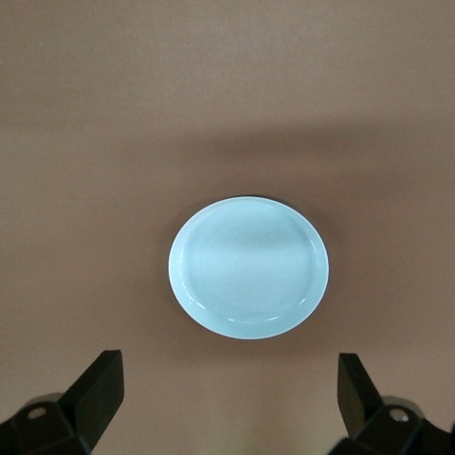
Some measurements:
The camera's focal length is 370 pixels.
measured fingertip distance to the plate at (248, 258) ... 0.27 m
